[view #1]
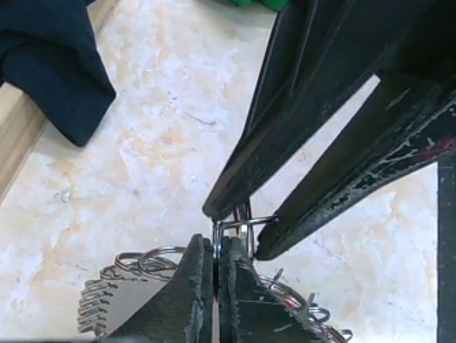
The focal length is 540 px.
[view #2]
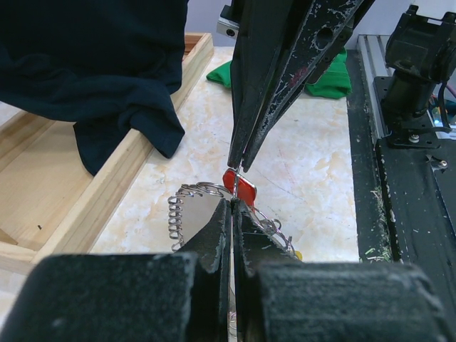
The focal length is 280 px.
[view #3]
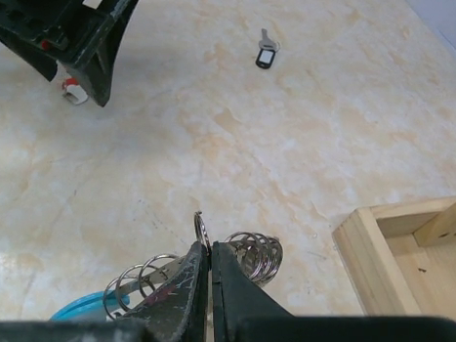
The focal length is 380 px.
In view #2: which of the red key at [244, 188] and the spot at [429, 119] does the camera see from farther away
The spot at [429, 119] is further.
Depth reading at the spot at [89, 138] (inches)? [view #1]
Looks like 16.0 inches.
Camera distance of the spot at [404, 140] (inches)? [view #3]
Around 20.0 inches.
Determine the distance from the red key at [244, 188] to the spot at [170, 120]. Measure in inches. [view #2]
Estimated: 11.3 inches.
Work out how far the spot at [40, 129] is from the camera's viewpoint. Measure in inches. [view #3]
The spot at [40, 129] sits about 15.0 inches away.
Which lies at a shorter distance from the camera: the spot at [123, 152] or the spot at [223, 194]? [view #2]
Going with the spot at [223, 194].
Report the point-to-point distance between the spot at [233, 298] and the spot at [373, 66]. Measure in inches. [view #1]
Straight line: 2.5 inches.
